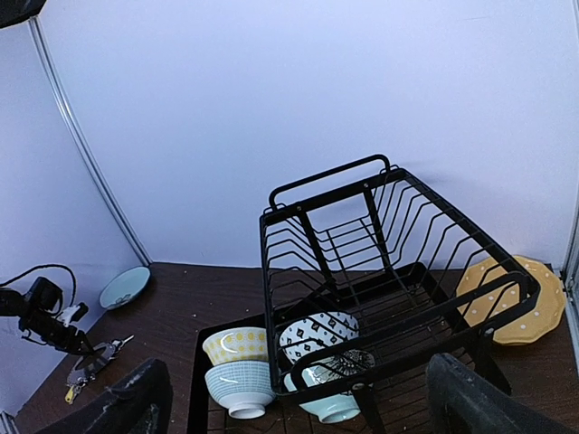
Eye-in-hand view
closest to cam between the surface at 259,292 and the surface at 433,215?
the surface at 433,215
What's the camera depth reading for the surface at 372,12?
around 14.3 in
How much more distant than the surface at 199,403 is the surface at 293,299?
around 8.7 in
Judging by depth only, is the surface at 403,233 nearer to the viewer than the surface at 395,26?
no
